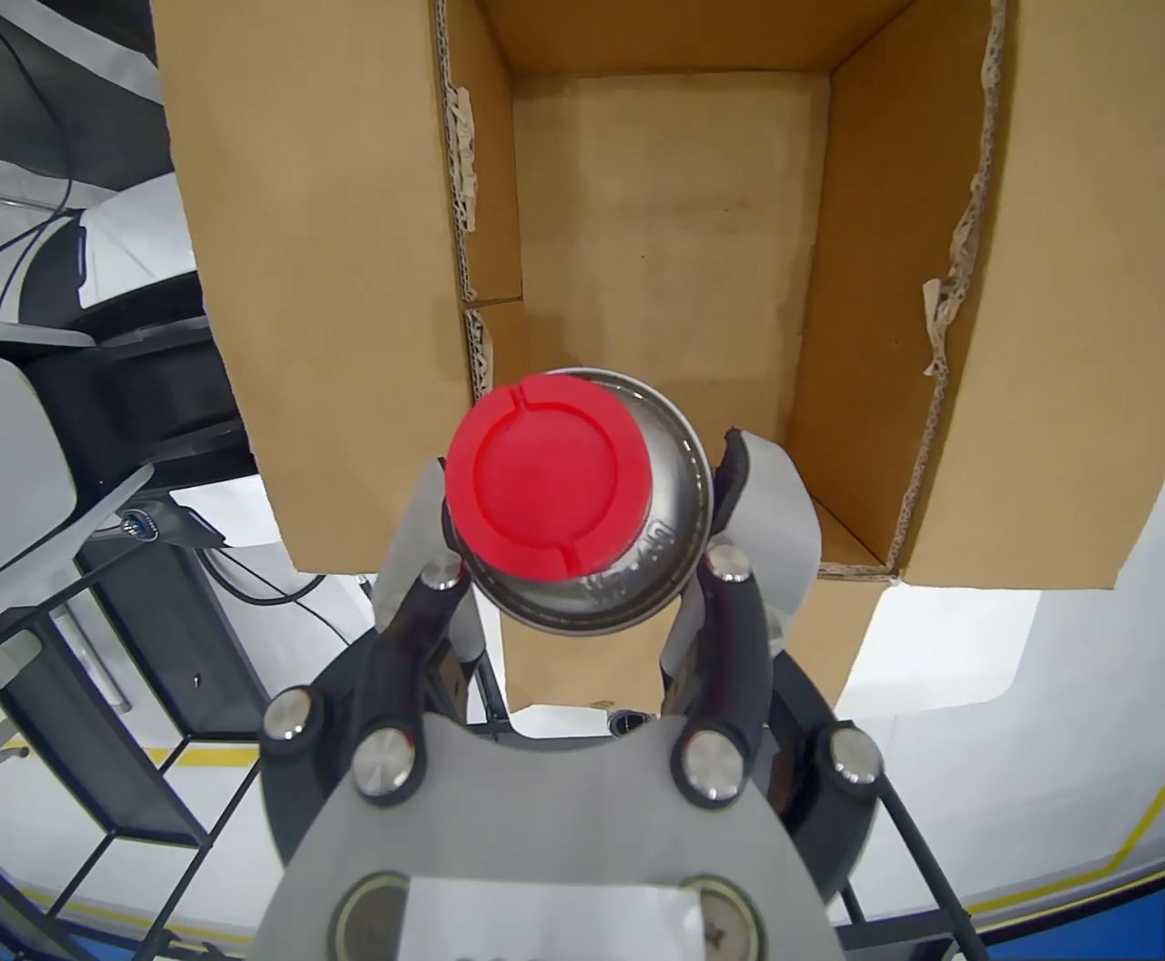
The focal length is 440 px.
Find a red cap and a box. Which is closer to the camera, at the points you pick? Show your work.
Red cap: at (548, 469), depth ≈ 8.1 cm
Box: at (871, 235), depth ≈ 24.6 cm
Depths: 8.1 < 24.6
Answer: red cap
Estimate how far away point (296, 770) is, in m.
0.064
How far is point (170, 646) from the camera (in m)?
1.197
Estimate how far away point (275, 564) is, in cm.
117.2
